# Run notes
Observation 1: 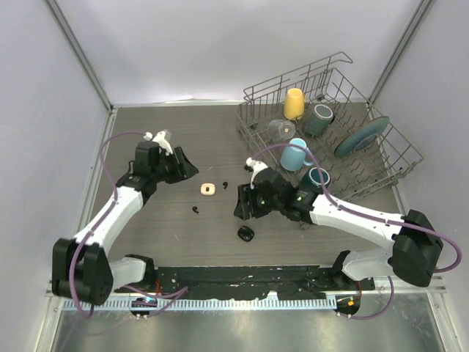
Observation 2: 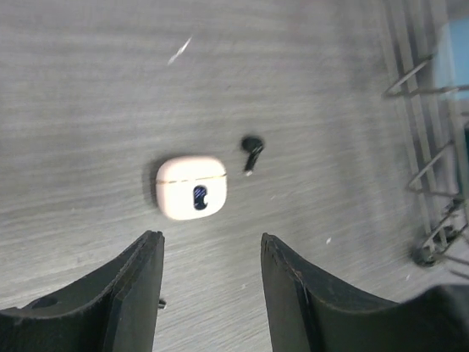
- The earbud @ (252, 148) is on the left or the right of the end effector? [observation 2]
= right
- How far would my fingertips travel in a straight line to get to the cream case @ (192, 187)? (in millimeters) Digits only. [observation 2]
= 88
